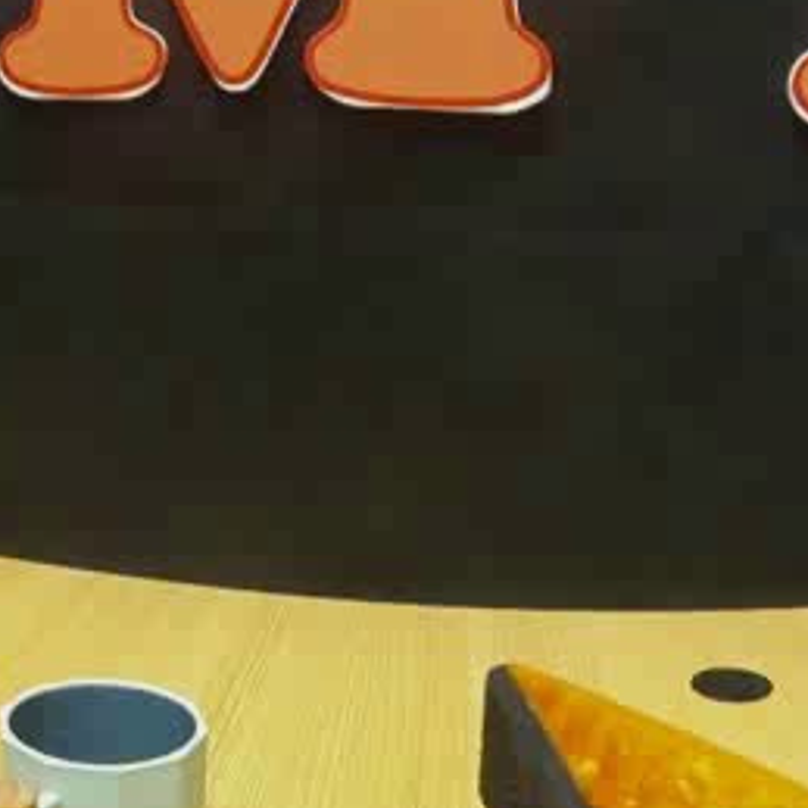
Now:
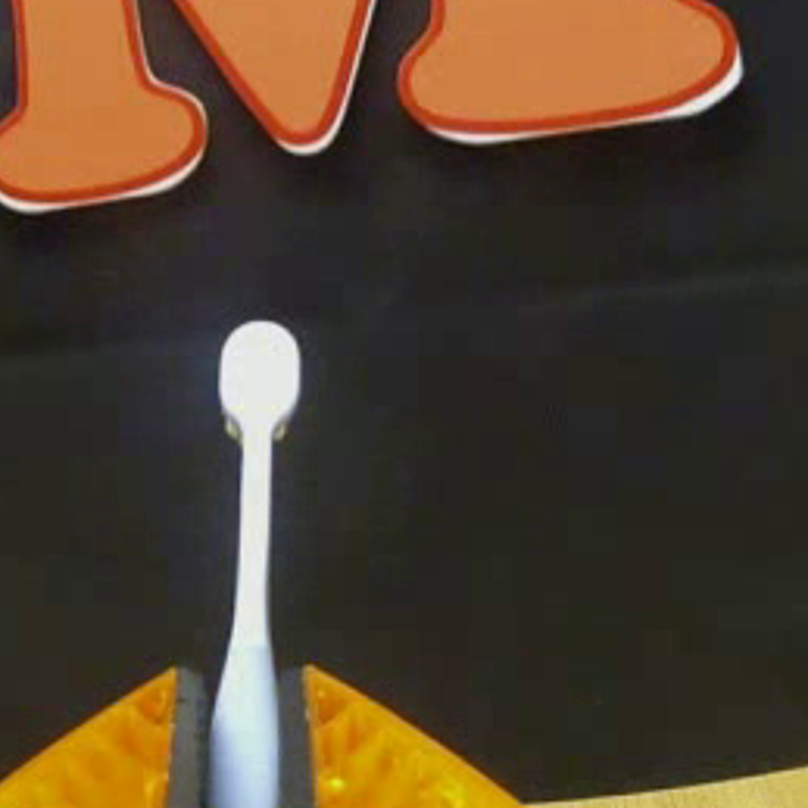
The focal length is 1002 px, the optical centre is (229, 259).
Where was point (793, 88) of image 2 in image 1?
[588, 107]
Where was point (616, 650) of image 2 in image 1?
[388, 472]
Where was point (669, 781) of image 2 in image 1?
[429, 599]
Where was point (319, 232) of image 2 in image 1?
[233, 143]
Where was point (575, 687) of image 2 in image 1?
[361, 512]
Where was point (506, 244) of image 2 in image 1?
[357, 176]
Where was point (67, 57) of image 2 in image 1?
out of view
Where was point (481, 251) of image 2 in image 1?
[339, 177]
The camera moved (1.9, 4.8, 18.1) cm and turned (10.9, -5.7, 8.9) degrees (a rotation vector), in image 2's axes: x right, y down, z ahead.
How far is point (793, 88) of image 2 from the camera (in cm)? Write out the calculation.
In image 1: (588, 107)
Lens distortion: too large to triangulate
Depth ≈ 37.1 cm
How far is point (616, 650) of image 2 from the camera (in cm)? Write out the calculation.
In image 1: (388, 472)
Lens distortion: too large to triangulate
Depth ≈ 41.6 cm
